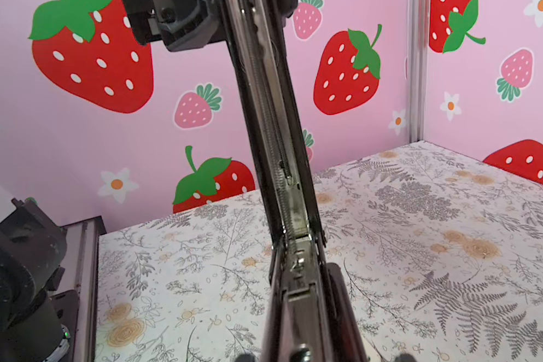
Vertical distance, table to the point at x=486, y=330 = 0.000 metres
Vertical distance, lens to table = 0.301 metres
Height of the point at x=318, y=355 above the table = 0.233 metres
